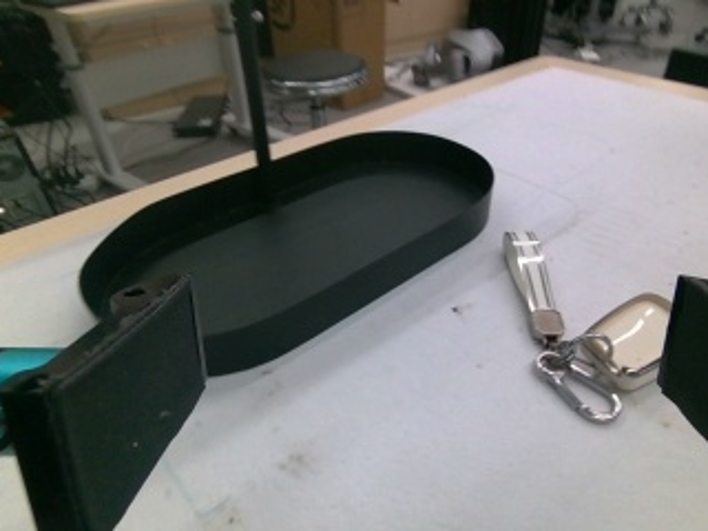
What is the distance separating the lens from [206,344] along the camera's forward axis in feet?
0.791

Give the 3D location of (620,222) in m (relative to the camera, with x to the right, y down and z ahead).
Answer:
(0.202, -0.033, 0.350)

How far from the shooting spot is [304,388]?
24.7 cm

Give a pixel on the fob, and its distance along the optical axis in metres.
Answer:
[629, 337], 0.245 metres

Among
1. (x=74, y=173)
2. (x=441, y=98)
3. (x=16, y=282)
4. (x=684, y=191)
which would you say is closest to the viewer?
(x=16, y=282)

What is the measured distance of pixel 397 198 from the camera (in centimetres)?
39.3

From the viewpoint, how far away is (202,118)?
220.2 centimetres

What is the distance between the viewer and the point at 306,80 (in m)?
1.292

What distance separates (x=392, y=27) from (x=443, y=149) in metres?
2.905

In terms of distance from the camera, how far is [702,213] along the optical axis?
1.166ft

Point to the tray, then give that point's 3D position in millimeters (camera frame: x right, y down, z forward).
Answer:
(295,237), at (-42, -20, 353)

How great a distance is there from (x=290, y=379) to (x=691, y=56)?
2314 millimetres

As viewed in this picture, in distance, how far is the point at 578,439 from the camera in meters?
0.214

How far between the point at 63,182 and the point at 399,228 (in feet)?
5.888

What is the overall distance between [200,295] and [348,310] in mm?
97

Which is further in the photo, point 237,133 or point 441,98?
point 237,133

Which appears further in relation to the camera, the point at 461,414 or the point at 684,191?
the point at 684,191

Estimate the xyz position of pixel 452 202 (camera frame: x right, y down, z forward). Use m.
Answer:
(0.080, -0.051, 0.382)

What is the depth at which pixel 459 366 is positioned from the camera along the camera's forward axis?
25.2cm
